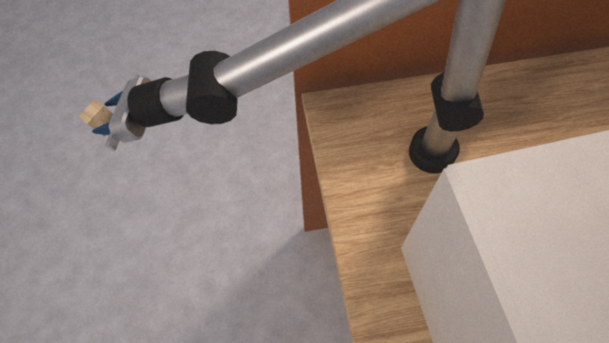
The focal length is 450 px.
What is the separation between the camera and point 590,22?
904mm

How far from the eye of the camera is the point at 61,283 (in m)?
1.63

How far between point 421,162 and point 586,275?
1.253 feet

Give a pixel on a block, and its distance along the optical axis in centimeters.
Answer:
[96, 115], 66.4 centimeters

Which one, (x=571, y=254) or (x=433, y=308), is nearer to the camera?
(x=571, y=254)

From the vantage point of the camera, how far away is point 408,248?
706 millimetres

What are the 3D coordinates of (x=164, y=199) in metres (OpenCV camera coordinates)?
(-0.559, 0.112, 1.777)

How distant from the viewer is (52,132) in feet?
6.36

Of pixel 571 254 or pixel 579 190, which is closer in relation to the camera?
pixel 571 254

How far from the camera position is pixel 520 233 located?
46.4cm

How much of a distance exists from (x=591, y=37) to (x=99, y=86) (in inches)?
74.99

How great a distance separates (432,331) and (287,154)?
125.6 centimetres

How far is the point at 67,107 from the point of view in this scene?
199.8cm

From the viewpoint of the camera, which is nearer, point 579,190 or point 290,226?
point 579,190

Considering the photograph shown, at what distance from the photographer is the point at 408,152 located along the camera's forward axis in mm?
832

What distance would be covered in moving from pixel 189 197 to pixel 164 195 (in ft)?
0.34

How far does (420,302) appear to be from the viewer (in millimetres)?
706

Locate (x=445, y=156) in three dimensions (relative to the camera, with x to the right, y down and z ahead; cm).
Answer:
(25.0, -2.6, 79.1)
